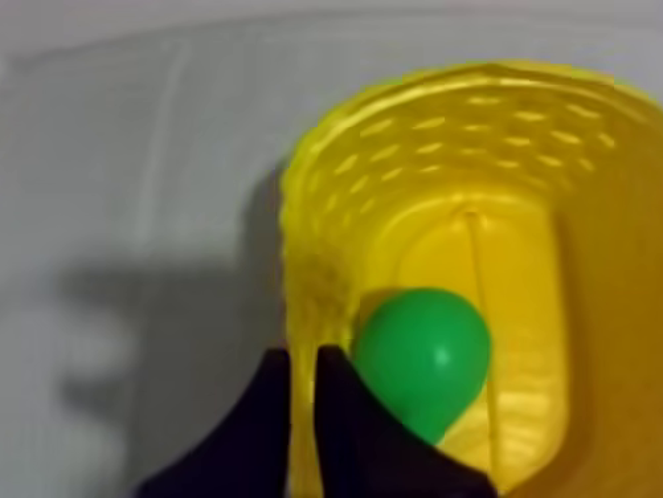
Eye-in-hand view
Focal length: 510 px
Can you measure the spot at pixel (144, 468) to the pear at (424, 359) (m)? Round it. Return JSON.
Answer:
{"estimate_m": 0.18}
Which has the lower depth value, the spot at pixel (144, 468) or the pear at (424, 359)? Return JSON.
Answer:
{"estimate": "pear at (424, 359)"}
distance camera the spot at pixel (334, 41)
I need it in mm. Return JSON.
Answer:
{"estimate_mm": 370}
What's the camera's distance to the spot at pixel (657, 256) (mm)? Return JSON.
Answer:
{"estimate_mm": 214}
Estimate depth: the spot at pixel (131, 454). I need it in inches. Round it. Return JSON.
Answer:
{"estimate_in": 11}
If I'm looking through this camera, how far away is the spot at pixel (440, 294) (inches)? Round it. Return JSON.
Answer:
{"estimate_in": 10}
